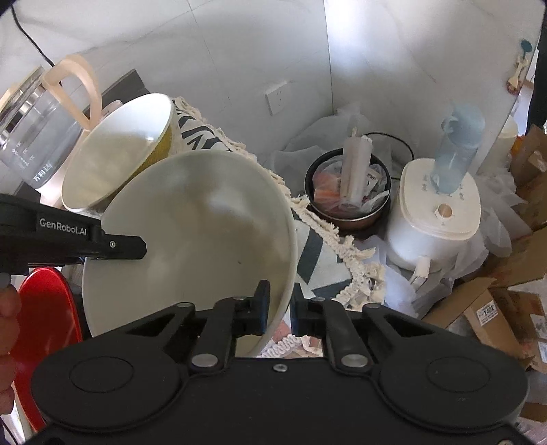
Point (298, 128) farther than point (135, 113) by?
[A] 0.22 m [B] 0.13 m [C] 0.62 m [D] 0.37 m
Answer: C
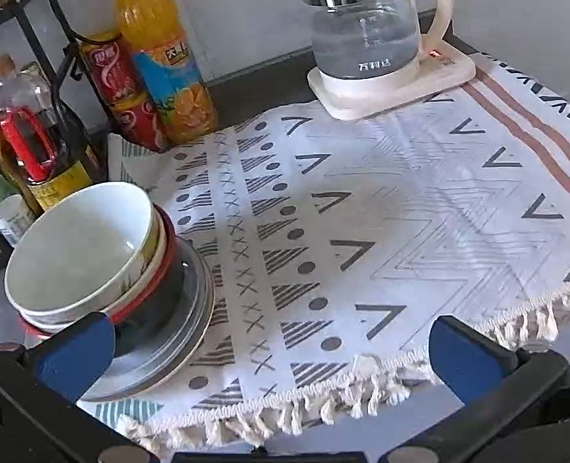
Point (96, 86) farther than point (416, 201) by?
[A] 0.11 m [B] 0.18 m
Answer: B
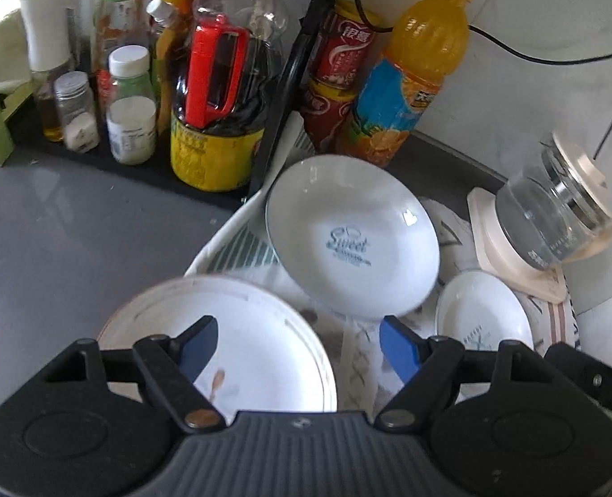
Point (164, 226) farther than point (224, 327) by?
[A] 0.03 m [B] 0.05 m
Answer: B
